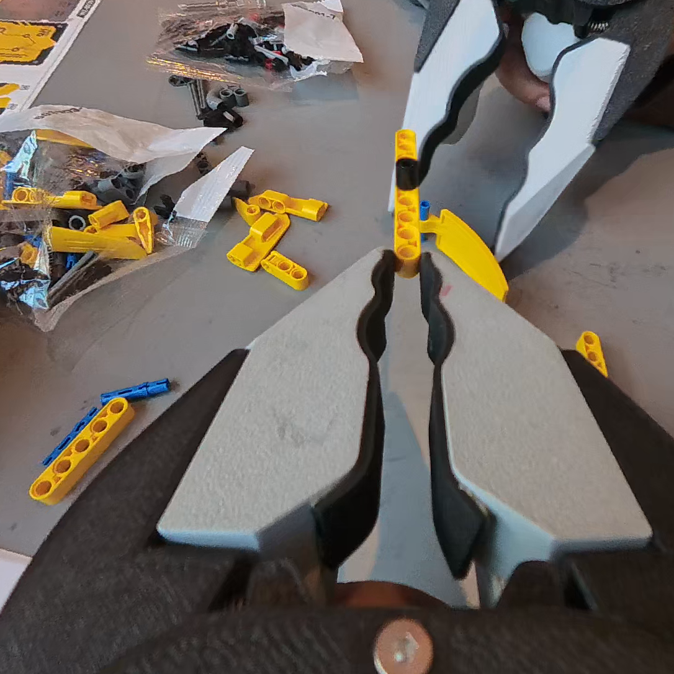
The distance from the camera to the black pin @ (406, 172) comes out to 15.5 centimetres.
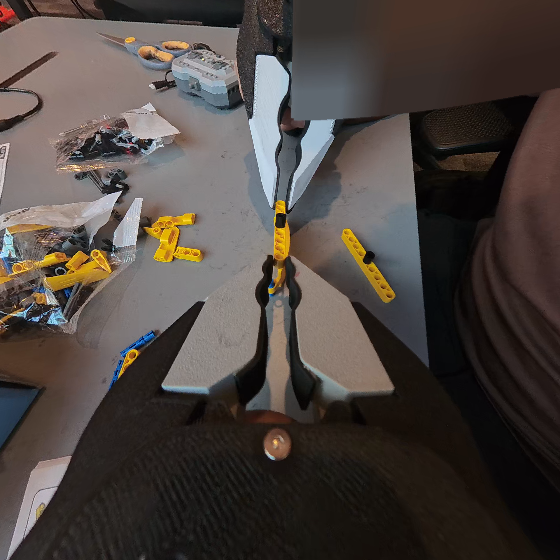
The distance from the camera to the counter @ (212, 169) comes out to 25.8 centimetres.
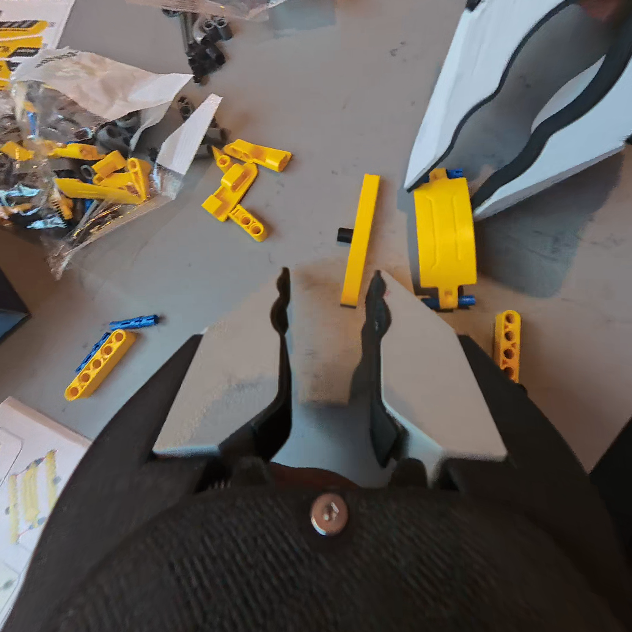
The distance from the camera to pixel (22, 349) comes out to 17.3 centimetres.
